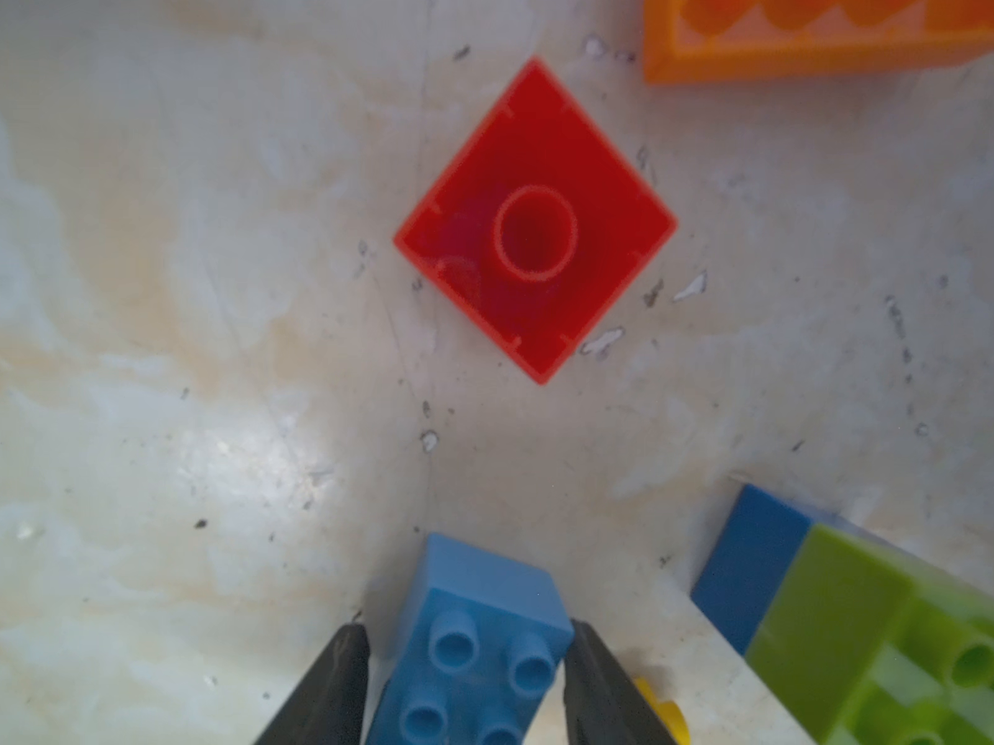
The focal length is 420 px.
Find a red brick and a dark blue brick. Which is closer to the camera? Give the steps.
Red brick: pixel (536, 227), depth ~ 7.4 cm
Dark blue brick: pixel (745, 562), depth ~ 9.5 cm
Compare the depths: 7.4 < 9.5
Closer to the camera: red brick
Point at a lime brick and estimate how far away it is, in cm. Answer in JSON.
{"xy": [835, 614], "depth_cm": 7.8}
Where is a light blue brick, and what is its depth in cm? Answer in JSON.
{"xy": [481, 646], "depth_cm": 8.1}
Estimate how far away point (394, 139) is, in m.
0.082
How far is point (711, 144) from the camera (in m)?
0.085
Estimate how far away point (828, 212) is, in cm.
9.0
